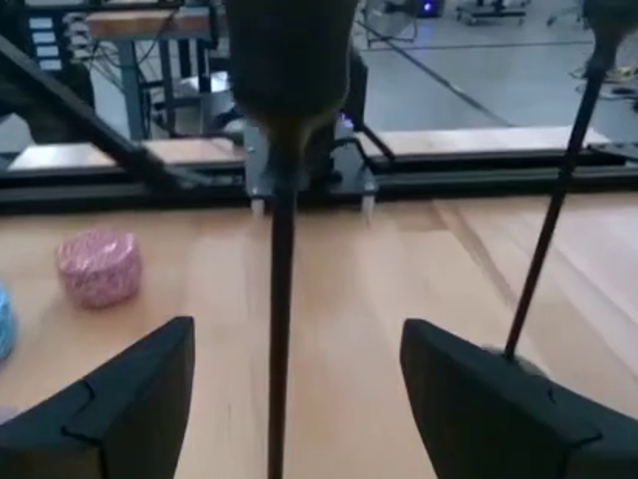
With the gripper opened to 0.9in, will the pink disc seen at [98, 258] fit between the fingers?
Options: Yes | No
No
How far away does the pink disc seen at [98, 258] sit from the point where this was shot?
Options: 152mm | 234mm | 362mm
362mm
